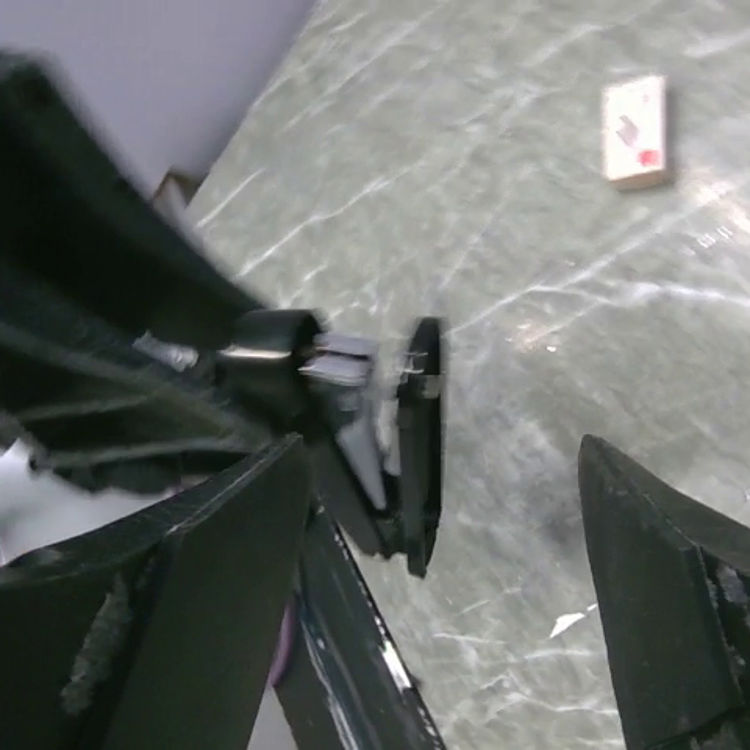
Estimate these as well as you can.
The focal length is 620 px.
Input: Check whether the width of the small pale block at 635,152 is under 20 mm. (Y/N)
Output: N.
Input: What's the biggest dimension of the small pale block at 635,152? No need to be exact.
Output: 58 mm.
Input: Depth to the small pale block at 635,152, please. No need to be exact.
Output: 322 mm.
